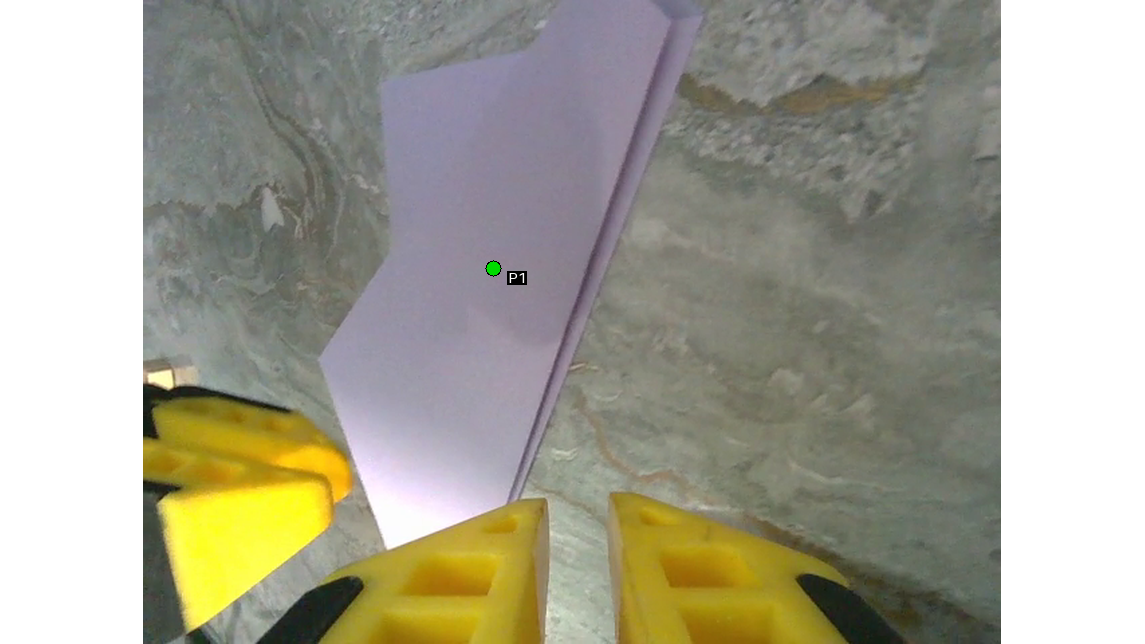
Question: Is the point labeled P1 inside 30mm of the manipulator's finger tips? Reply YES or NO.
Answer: NO

